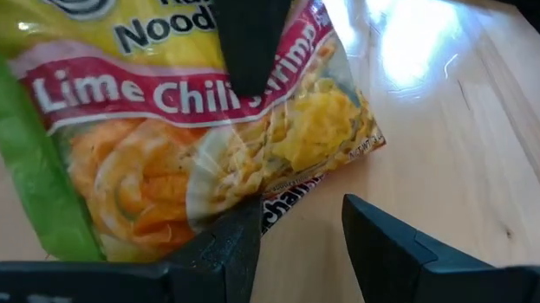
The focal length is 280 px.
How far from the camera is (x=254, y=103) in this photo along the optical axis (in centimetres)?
9.1

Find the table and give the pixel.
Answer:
(445, 110)

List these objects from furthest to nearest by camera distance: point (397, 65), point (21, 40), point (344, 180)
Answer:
point (397, 65) → point (344, 180) → point (21, 40)

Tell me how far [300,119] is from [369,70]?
0.121m

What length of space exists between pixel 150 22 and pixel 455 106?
0.615 feet

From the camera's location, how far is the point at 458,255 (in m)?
0.060

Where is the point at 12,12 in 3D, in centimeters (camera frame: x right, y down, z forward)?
(-6.3, -3.4, 7.0)

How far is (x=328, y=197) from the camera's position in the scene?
12.3cm

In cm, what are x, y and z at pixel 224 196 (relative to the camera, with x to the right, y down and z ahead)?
(-1.4, 1.4, 8.7)

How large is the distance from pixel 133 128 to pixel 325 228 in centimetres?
8.0

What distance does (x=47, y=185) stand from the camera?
75mm

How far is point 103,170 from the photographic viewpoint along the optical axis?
77 millimetres

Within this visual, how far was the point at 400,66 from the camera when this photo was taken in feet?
0.666

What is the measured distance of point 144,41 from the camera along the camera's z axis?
79 mm

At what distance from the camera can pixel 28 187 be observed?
74 millimetres

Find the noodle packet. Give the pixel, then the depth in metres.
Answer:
[194, 127], 0.085 metres

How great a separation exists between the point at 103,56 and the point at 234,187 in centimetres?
5.1

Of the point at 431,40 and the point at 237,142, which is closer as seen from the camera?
the point at 237,142
